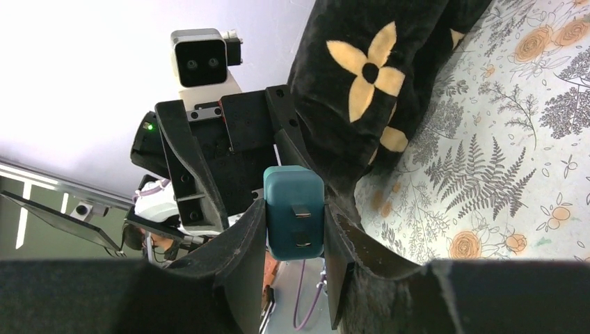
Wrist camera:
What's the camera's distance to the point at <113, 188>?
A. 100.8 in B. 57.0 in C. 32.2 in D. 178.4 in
C

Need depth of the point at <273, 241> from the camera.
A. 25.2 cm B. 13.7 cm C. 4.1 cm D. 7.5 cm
B

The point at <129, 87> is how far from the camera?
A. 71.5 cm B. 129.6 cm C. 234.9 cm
A

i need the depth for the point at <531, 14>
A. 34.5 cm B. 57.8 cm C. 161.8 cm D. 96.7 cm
A

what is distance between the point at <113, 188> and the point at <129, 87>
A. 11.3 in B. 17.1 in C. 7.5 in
A

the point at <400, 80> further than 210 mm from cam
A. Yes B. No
A

